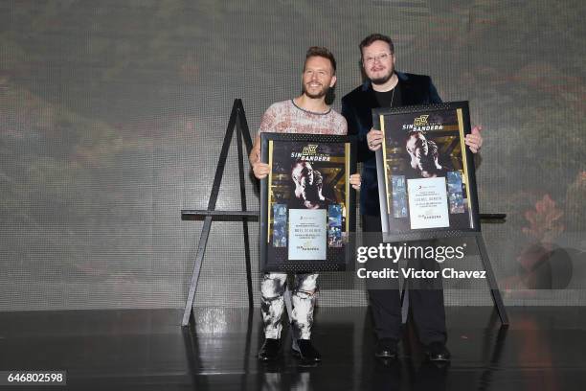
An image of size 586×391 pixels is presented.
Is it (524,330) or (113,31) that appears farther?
(113,31)

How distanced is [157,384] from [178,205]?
227 centimetres

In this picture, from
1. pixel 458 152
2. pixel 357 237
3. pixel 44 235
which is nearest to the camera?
pixel 458 152

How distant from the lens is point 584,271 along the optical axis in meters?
4.50

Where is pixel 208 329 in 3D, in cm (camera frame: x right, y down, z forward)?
(-50, 78, 333)

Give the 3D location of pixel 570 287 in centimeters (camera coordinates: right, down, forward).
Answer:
(219, 73, 448)

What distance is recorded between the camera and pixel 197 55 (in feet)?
14.1

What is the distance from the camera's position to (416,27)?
14.7ft

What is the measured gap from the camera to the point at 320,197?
255 centimetres

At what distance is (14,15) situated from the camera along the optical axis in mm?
4203

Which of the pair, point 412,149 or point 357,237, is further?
point 357,237

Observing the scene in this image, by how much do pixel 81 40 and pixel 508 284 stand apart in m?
3.76

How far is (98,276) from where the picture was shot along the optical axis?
13.7ft

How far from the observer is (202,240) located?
3.56 metres

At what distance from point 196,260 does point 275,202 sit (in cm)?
120

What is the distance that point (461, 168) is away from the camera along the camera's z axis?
2.46 meters

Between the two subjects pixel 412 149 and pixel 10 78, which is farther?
pixel 10 78

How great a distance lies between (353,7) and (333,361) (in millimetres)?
2943

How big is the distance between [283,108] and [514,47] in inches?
106

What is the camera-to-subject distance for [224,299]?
4266 mm

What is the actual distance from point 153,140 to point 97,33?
91 cm

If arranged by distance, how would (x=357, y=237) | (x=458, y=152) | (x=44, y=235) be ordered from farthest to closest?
(x=44, y=235) → (x=357, y=237) → (x=458, y=152)

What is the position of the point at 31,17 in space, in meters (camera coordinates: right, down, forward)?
(-1.95, -1.32, 4.21)
